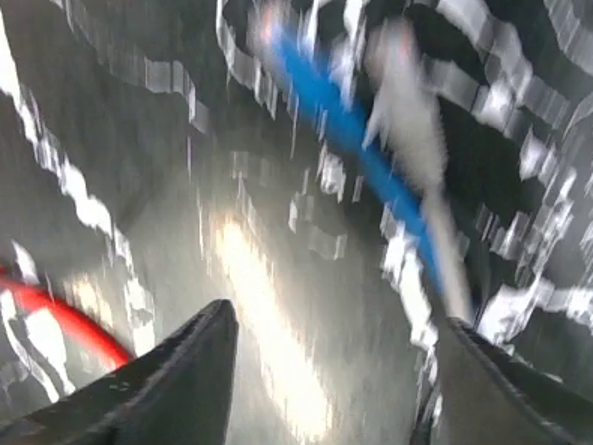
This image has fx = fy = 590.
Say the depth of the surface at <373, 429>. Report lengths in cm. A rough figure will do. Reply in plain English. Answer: Looking through the camera, the surface at <373, 429> is about 22 centimetres away.
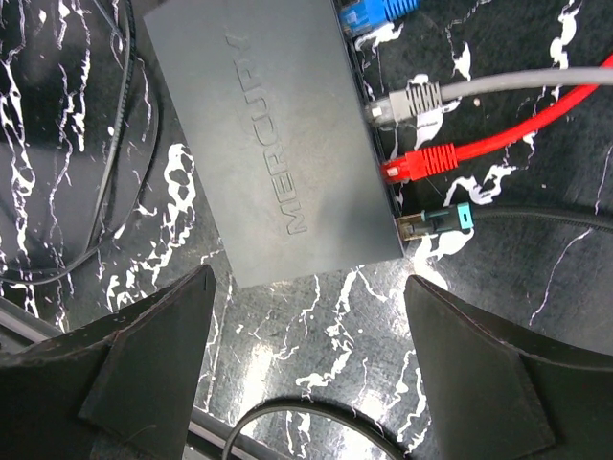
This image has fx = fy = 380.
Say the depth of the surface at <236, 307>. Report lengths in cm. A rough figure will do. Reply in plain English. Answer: Looking through the camera, the surface at <236, 307> is about 26 centimetres away.
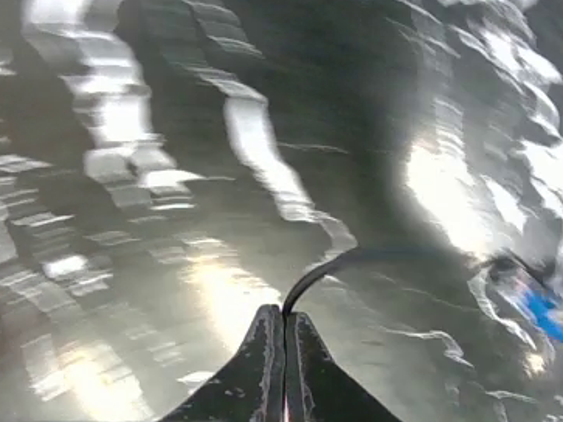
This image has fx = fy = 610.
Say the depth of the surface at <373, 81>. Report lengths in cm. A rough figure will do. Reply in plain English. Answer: Looking through the camera, the surface at <373, 81> is about 21 centimetres away.
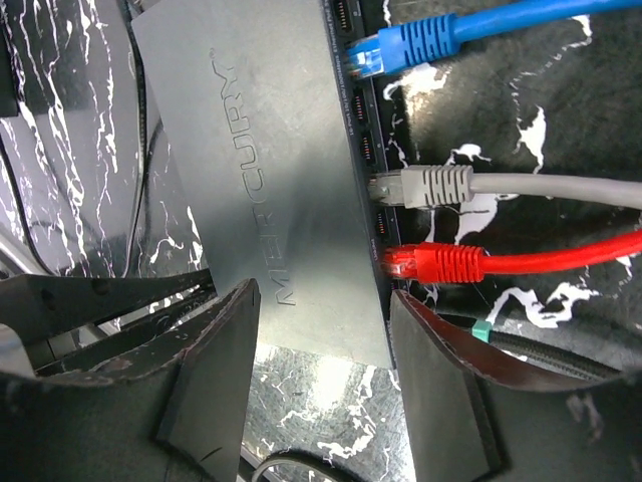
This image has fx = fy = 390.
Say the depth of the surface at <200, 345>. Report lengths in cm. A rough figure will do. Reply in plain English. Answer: Looking through the camera, the surface at <200, 345> is about 9 centimetres away.
